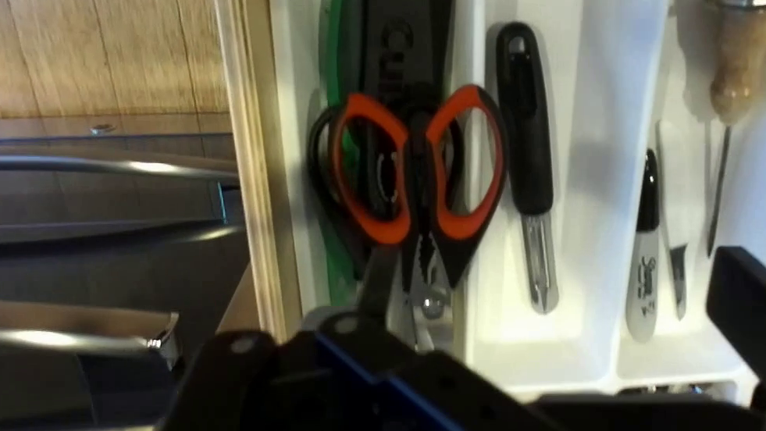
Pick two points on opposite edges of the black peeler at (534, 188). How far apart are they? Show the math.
Real span ≈ 18.2 cm
Edge pixels: (512, 23), (551, 311)
Span in pixels = √((551 − 512)² + (311 − 23)²) = 291 px
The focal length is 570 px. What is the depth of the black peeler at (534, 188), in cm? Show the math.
Distance from the camera = focal length × real span ÷ span in pixels = 570 × 18.2 ÷ 291 = 35.6 cm
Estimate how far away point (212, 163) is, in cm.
63.1
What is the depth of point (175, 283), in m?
0.592
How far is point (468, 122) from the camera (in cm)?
30.1
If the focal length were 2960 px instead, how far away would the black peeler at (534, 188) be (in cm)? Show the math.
Distance from the camera = focal length × real span ÷ span in pixels = 2960 × 18.2 ÷ 291 = 185.1 cm
